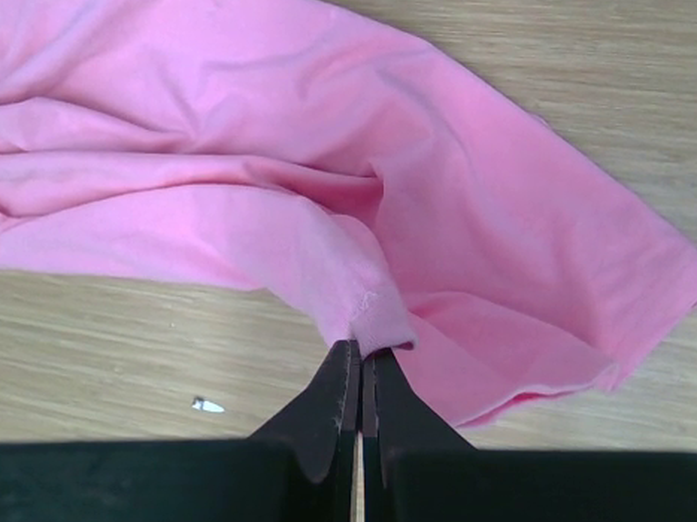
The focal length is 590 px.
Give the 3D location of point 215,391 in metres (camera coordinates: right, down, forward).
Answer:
(-0.089, 0.088, 0.395)

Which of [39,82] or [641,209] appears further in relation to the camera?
[39,82]

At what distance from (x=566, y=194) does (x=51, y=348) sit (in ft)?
1.188

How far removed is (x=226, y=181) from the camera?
0.350 metres

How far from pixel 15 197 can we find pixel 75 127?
0.067 m

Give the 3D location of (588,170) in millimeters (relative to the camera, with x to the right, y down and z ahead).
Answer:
(128, -48, 308)

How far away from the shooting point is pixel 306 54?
1.089 feet

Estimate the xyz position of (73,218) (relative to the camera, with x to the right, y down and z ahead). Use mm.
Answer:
(-173, -27, 376)

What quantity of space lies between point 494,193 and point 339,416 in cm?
25.3

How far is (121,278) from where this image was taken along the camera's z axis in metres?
0.400

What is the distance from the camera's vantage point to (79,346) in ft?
1.367

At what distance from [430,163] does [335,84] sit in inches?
2.75

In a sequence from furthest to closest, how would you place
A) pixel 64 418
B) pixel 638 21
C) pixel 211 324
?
pixel 64 418
pixel 211 324
pixel 638 21

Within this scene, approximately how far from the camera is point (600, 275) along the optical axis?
309mm

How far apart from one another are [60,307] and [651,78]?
1.312ft

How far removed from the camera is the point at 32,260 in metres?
0.395

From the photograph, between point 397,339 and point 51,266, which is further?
point 51,266

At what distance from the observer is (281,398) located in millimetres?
383

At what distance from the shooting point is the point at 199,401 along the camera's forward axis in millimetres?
398

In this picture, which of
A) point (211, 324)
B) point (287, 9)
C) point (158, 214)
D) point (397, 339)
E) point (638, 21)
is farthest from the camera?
point (211, 324)

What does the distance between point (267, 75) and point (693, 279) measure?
258 mm

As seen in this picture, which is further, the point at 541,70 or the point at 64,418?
the point at 64,418

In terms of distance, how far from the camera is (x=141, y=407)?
412 millimetres
